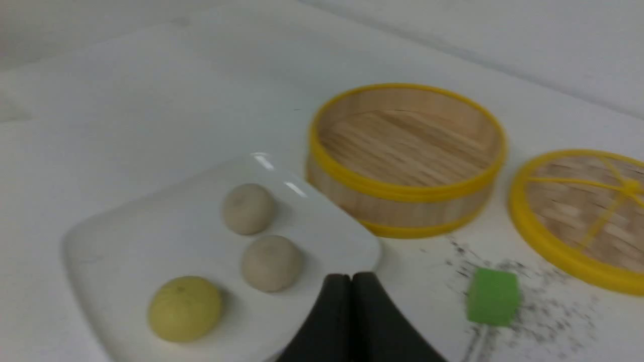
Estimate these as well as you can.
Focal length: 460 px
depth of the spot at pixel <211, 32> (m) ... 0.901
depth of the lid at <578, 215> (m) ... 0.473
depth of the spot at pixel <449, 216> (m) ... 0.473
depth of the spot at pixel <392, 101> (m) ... 0.624
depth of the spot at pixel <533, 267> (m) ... 0.456
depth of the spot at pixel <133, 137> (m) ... 0.608
